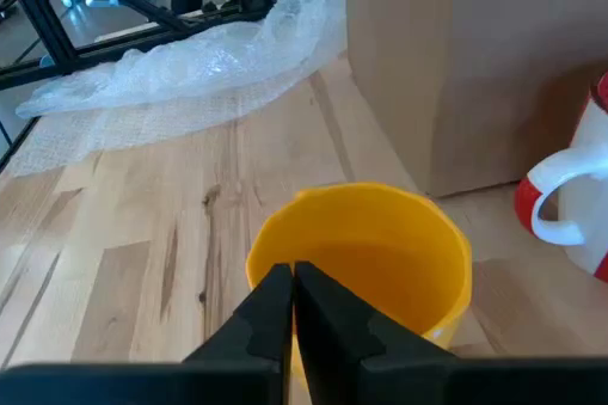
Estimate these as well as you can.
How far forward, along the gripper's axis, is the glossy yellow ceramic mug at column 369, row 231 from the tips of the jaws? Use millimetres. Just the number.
81
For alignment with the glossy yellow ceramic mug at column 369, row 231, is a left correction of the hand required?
no
